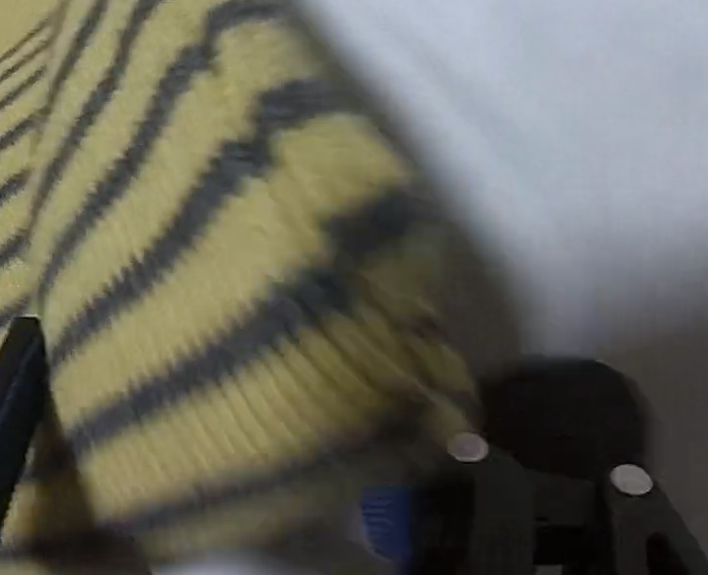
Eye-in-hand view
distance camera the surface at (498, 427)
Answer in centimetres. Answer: Roughly 11.3 cm from the viewpoint.
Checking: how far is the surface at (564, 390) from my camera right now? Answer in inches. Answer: 4.3 in from the camera.
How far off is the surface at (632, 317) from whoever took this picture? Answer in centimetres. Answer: The surface at (632, 317) sits about 10.6 cm away.
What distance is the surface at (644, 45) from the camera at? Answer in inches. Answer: Close to 3.8 in.
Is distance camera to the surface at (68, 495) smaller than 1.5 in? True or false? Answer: False
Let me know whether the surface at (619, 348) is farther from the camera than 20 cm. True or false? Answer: False
